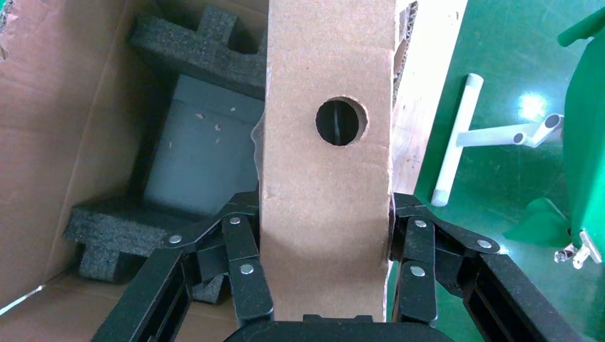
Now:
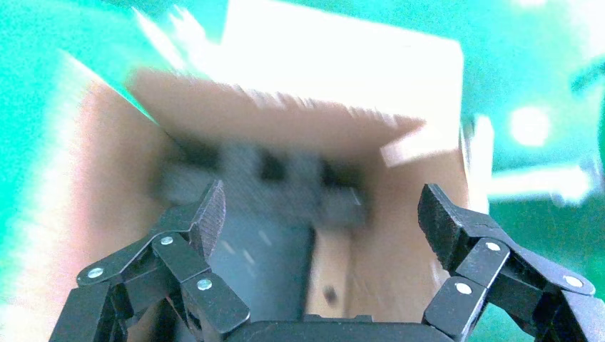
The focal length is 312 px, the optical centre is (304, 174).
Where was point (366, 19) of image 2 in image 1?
out of view
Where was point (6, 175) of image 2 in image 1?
out of view
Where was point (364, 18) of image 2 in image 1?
out of view
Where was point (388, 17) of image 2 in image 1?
out of view
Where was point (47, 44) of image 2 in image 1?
out of view
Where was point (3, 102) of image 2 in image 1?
out of view
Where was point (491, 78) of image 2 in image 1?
out of view
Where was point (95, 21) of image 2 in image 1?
out of view
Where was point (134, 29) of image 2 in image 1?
out of view
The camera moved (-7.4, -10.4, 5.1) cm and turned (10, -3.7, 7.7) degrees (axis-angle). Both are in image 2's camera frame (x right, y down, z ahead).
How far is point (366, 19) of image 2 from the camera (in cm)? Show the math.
Match in image 1: out of view, so can't triangulate
Depth by eye ~ 45.8 cm
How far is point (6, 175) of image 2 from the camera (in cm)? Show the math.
Match in image 1: out of view, so can't triangulate
Depth by eye ~ 38.7 cm
